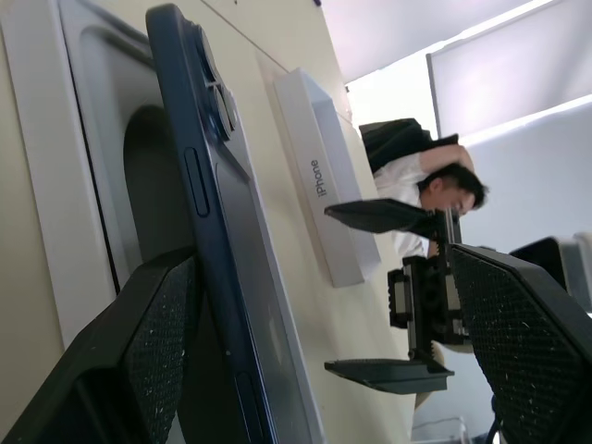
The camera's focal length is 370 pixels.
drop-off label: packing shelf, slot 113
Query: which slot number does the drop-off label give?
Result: slot 113
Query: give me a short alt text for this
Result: a robot gripper's view of a phone and its packaging on a table.
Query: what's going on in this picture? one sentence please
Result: a dark blue phone is held on edge over an open box on a pale table, with a white iphone box part beside it, another black gripper nearby and a person in a white shirt in the background.
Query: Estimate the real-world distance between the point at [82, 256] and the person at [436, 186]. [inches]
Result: approximately 45.5 inches
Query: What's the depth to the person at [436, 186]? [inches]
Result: approximately 44.6 inches
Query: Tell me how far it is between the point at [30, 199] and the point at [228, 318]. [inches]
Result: approximately 2.4 inches
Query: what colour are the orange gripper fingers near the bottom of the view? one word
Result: black
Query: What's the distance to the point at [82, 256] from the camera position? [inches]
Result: approximately 3.7 inches
